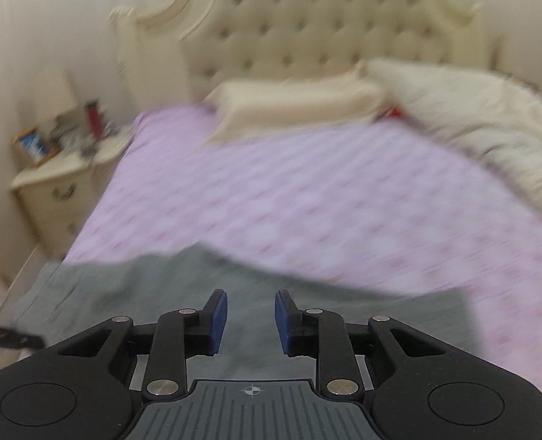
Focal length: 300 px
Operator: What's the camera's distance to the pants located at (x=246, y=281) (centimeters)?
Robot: 33cm
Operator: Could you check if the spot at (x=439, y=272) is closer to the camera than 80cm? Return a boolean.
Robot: True
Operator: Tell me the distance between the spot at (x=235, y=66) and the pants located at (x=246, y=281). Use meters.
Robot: 1.02m
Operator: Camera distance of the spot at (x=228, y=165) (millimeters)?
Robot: 671mm
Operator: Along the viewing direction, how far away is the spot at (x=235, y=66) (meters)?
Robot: 1.09m
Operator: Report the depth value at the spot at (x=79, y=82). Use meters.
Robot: 1.06m
